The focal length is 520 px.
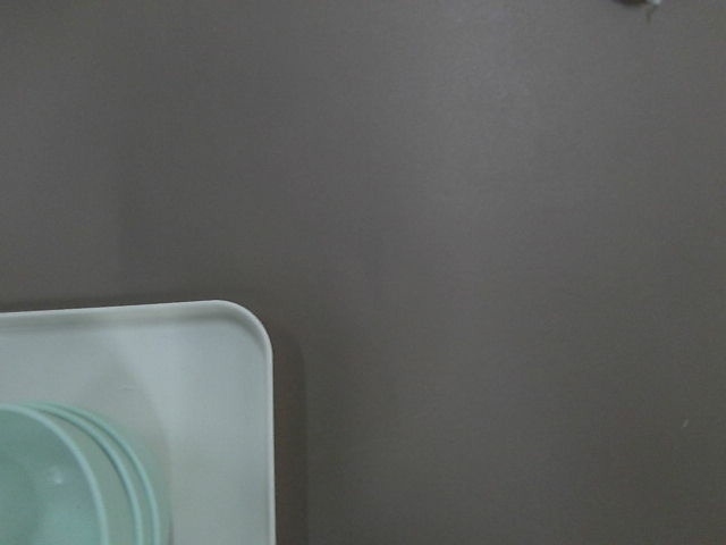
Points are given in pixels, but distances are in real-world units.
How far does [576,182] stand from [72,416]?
318 millimetres

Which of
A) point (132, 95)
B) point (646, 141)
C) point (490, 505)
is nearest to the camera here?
point (490, 505)

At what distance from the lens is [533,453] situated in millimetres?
298

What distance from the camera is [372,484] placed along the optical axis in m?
0.30

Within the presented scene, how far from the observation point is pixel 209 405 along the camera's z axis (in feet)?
1.01

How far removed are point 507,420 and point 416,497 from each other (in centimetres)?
6.8

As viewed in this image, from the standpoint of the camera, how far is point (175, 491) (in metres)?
0.30

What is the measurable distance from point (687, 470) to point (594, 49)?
0.26m

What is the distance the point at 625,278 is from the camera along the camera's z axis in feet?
1.02

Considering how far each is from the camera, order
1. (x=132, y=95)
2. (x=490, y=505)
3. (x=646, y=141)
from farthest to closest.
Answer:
(x=132, y=95)
(x=646, y=141)
(x=490, y=505)

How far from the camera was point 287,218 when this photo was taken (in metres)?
0.32

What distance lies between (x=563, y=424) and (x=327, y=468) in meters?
0.14

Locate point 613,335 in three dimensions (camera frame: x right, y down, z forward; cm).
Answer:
(14.5, 3.8, 30.5)

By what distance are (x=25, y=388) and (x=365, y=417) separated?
206 millimetres

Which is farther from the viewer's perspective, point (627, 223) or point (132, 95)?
point (132, 95)

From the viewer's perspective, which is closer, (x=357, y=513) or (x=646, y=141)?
(x=357, y=513)

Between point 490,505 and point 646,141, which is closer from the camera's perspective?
point 490,505

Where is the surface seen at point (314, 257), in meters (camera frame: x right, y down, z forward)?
(-0.030, -0.008, 0.320)

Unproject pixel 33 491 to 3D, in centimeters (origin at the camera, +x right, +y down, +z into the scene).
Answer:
(-18.9, 12.6, 29.9)

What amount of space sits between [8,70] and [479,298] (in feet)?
1.12

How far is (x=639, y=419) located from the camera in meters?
0.30

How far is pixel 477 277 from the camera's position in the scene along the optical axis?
0.31 metres

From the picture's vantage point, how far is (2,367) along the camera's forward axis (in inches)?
12.55
